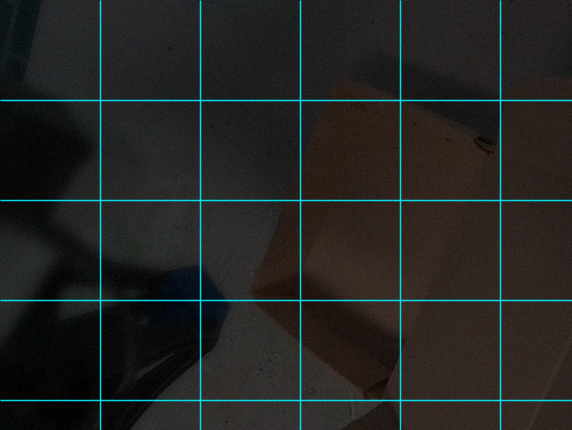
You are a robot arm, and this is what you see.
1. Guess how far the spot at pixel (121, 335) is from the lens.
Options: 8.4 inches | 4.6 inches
8.4 inches
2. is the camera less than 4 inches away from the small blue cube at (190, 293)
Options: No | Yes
No
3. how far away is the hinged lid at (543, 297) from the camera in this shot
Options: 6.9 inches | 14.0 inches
6.9 inches
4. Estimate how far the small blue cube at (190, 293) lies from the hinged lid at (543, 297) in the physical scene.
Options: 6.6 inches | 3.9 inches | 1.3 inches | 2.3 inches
6.6 inches
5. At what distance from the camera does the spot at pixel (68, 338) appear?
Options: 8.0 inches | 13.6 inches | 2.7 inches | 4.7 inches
8.0 inches
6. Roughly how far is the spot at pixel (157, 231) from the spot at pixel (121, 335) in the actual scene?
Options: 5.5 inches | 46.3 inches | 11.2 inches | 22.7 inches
11.2 inches
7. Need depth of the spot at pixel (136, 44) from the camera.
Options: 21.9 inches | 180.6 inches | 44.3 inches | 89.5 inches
21.9 inches
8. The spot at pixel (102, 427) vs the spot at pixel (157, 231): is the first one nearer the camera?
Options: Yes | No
Yes
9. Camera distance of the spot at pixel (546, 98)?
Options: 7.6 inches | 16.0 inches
7.6 inches
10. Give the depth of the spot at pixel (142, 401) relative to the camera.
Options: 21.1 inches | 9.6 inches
9.6 inches
